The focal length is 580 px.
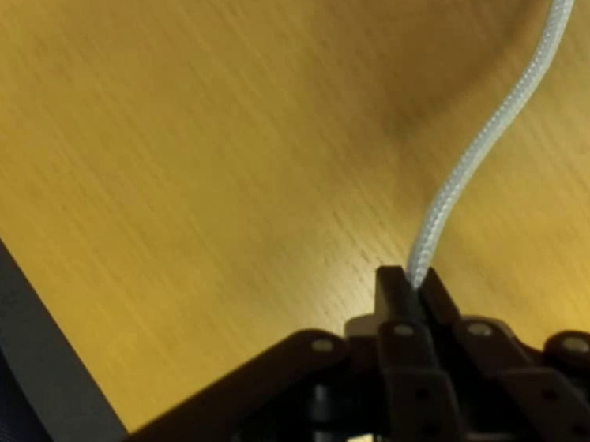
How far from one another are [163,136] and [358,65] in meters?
0.082

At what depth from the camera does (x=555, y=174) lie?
8.00 inches

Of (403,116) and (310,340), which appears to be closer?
(310,340)

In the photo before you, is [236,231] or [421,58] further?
[236,231]

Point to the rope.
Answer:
(494, 128)

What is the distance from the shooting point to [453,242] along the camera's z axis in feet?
0.715

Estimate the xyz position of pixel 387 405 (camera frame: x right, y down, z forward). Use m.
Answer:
(0.015, 0.030, 0.095)

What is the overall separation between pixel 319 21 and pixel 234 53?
0.033 meters

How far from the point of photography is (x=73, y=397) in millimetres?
326

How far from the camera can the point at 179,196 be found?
237 mm

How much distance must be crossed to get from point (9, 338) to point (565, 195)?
0.289 meters

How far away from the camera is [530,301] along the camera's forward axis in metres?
0.218

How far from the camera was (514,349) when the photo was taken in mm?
120

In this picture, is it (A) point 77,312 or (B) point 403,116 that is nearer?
(B) point 403,116

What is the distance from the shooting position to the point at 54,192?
250 millimetres

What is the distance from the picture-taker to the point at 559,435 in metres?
0.086

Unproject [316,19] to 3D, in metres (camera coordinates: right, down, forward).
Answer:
(0.008, -0.071, 0.206)

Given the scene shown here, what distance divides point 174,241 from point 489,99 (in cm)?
13.5
